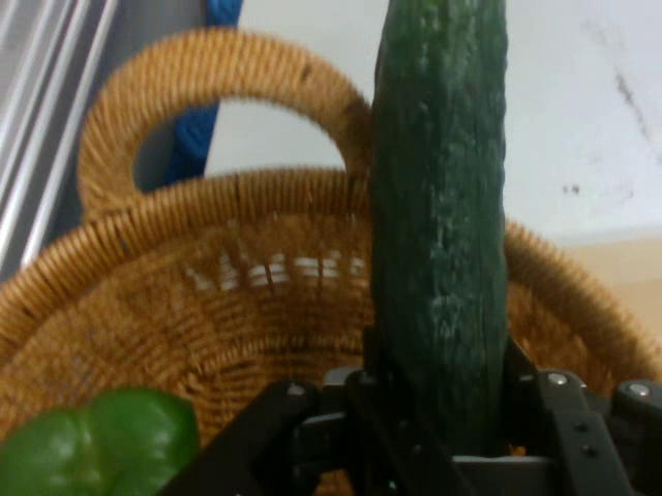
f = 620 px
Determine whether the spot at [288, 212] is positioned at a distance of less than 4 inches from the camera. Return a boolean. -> False
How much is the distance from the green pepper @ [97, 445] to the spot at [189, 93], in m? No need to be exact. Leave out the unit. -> 0.11
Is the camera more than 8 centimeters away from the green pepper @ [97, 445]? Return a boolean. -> True
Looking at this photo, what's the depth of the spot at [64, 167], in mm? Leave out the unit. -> 418
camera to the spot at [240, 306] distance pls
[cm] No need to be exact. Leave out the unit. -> 26
